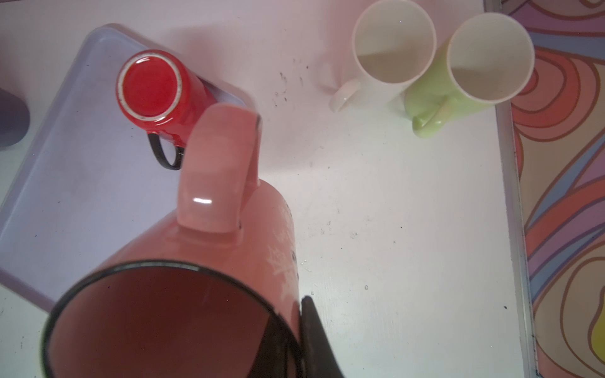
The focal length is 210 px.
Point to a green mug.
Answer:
(474, 65)

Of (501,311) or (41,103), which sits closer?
(501,311)

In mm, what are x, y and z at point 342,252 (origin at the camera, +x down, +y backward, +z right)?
(87, -305, 75)

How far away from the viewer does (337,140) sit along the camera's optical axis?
1.010ft

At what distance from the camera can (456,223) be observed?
0.301 m

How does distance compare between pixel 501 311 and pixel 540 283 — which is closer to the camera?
pixel 501 311

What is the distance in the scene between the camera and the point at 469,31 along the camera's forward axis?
0.207 meters

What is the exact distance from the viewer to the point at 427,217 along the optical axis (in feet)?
0.992

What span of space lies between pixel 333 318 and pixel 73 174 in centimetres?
42.9

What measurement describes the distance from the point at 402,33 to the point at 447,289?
12.51 inches

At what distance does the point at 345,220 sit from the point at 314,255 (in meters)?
0.066

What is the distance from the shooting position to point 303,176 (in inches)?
12.13

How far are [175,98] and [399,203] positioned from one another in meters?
0.309

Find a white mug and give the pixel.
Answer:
(389,52)

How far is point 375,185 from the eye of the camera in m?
0.305

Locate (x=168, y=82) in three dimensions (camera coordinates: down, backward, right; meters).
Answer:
(-0.105, -0.226, -0.130)

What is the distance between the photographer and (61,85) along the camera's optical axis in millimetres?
307

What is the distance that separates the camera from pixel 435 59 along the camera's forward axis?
0.701ft
